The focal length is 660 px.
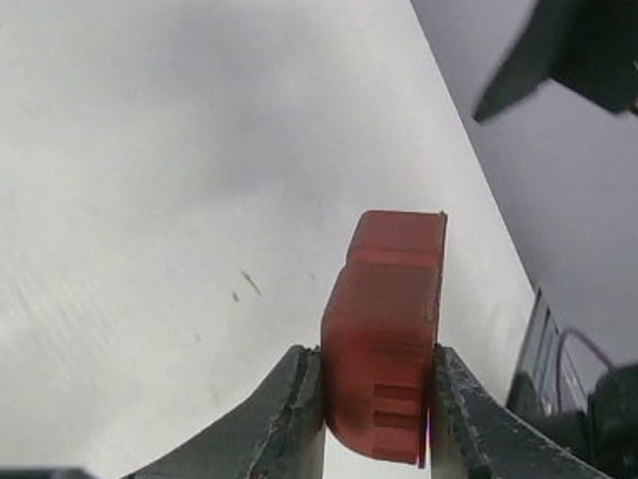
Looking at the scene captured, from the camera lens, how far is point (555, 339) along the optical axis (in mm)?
795

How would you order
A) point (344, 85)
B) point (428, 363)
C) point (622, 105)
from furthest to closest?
point (344, 85)
point (622, 105)
point (428, 363)

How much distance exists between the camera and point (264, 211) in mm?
361

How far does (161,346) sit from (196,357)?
19 mm

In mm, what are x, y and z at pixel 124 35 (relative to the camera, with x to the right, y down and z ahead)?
(-88, -93, 314)

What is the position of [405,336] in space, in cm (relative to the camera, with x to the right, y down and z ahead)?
(1.6, 1.8, 12.3)

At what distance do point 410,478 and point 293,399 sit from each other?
31.7 cm

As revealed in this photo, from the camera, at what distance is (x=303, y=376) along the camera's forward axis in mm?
119

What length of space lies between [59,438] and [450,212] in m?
0.455

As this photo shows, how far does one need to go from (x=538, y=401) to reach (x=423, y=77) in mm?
353

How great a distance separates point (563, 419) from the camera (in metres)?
0.529

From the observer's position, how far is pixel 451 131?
0.702 metres

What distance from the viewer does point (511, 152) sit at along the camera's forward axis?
0.778m

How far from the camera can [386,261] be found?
0.144 m

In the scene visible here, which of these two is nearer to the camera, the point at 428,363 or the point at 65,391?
the point at 428,363

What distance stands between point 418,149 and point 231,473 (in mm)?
537

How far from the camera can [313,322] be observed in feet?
1.192

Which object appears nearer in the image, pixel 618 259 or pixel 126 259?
pixel 126 259

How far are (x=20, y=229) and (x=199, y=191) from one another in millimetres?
100

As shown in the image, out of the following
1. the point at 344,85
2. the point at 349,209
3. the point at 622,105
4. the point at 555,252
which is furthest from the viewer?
the point at 555,252

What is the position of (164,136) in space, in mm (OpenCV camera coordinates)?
(-71, -48, 314)

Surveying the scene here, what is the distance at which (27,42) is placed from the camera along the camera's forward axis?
26.6 centimetres

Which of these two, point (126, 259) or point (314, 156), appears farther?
point (314, 156)
